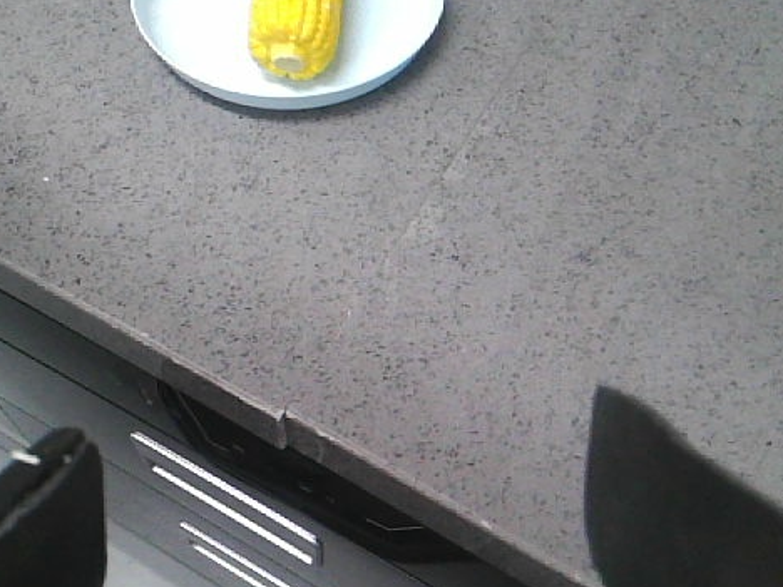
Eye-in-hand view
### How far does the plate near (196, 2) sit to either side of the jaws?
left by 9.0cm

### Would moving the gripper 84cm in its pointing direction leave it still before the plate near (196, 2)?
no

